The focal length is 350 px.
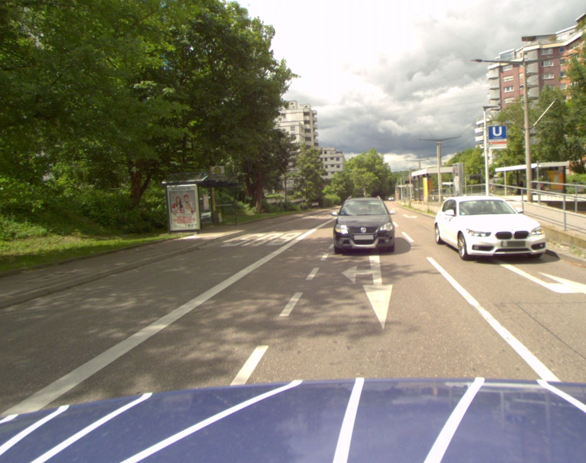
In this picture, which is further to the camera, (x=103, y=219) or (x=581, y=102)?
(x=581, y=102)

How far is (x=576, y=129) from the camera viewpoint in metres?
42.8

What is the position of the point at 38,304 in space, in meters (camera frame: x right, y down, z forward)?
(-4.18, 1.20, 7.11)

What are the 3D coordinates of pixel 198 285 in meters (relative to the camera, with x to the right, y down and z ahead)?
(-1.77, 1.04, 7.69)

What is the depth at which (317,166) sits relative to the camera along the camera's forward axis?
51865 millimetres

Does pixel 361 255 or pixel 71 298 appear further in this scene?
pixel 361 255

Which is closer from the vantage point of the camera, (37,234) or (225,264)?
(225,264)

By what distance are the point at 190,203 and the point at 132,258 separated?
19.3 feet

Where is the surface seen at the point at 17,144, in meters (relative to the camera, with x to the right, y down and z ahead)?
(-7.18, -2.39, 10.98)

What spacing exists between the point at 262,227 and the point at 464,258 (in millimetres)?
13732

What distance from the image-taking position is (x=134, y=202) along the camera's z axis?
71.8 ft

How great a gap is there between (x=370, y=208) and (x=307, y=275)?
130 inches

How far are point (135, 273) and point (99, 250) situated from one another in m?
5.04

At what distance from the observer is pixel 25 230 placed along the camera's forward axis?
1600cm

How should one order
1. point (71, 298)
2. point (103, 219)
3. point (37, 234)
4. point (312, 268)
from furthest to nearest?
point (103, 219) > point (37, 234) > point (312, 268) > point (71, 298)

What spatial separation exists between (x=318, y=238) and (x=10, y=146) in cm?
960

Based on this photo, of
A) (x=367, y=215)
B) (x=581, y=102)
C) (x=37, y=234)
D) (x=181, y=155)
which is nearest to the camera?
(x=367, y=215)

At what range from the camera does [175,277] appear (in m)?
8.58

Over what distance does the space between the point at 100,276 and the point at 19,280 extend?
161 centimetres

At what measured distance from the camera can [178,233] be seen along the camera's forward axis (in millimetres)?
17039

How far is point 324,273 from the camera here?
7862 millimetres

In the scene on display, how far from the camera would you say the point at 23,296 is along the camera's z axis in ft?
24.2

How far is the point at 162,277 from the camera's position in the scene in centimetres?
869
